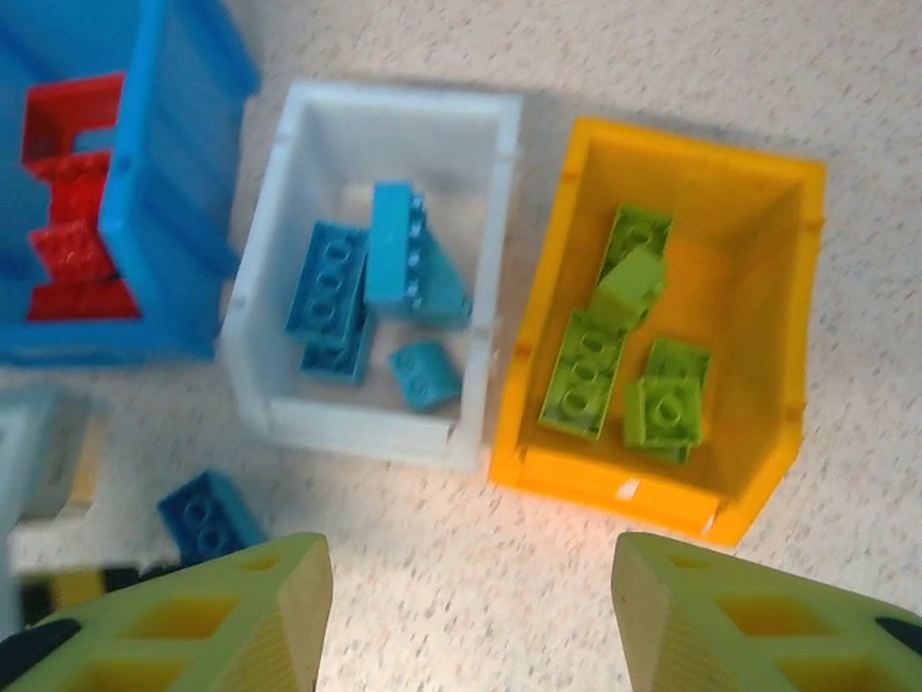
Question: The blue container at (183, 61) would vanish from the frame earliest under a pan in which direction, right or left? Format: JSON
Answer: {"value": "right"}

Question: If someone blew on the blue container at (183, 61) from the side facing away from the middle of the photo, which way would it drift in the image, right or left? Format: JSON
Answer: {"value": "right"}

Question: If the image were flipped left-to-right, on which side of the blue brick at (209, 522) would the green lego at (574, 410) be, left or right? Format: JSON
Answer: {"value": "left"}

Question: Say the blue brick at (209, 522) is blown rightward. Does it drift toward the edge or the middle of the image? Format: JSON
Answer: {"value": "the middle"}

